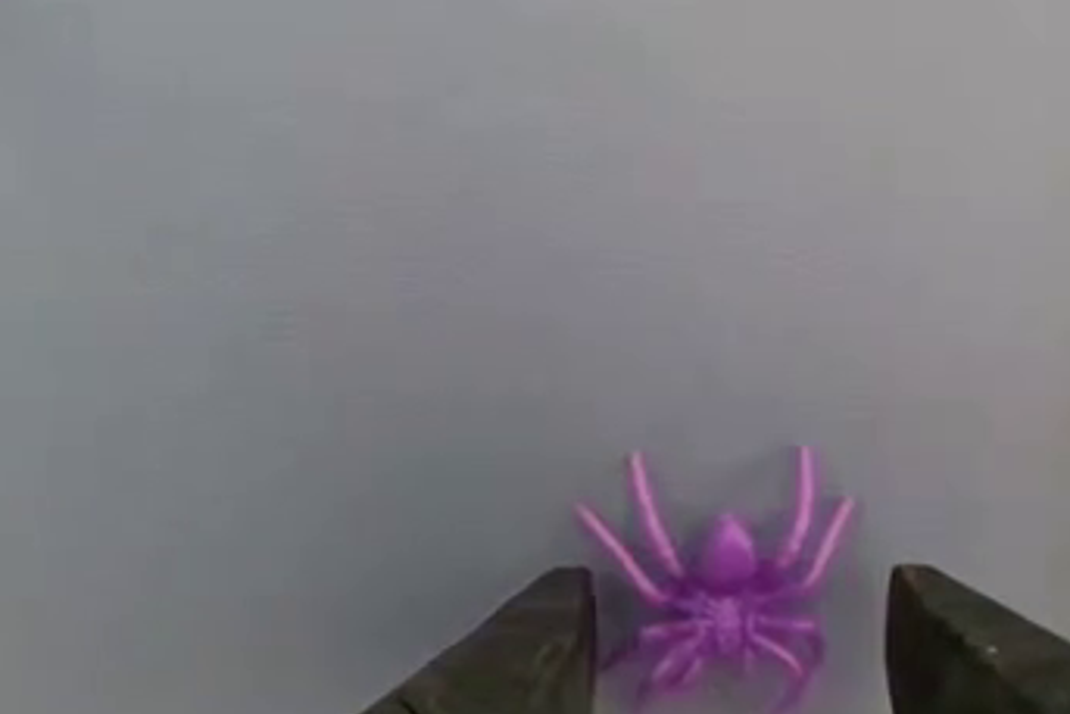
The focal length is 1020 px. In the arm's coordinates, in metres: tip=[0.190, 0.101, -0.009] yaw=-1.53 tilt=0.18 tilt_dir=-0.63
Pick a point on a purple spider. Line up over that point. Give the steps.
Purple spider: at (719, 584)
Going straight down, the gripper lands at: (736, 627)
Offset right in the image: about -0.002 m
Offset up in the image: about 0.005 m
Image right, in the arm's axes = (cos(yaw), sin(yaw)) = (cos(-1.53), sin(-1.53)) = (0.041, -0.999)
Image up, in the arm's axes = (-sin(yaw), cos(yaw)) = (0.999, 0.041)
Move = offset right * image right + offset up * image up = -0.002 * (0.041, -0.999) + 0.005 * (0.999, 0.041) = (0.005, 0.002) m
Goal = tip + move = (0.190, 0.101) + (0.005, 0.002) = (0.195, 0.103) m
Distance to move = sqrt(0.005^2 + 0.002^2) = 0.005 m
Already lined up (within 0.02 m)? 0.005 < 0.02, so yes
